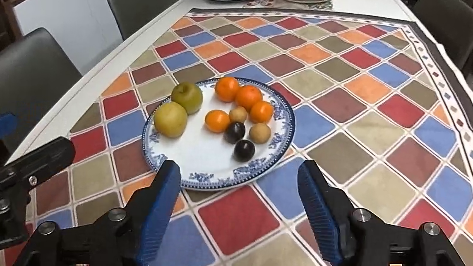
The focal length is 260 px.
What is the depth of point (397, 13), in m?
0.694
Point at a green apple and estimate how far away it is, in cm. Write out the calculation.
Position in the image: (188, 94)
Endpoints: (175, 86), (201, 106)
Apparent size = √((201 - 175)² + (106 - 86)²) = 33 px
Actual size ≈ 5.0 cm
Depth = focal length · actual size / apparent size = 260 · 5.0 / 33 = 39.4 cm
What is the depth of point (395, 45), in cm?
52.0
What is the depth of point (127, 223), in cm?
7.3
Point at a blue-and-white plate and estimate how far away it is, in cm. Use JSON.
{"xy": [208, 165], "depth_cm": 31.1}
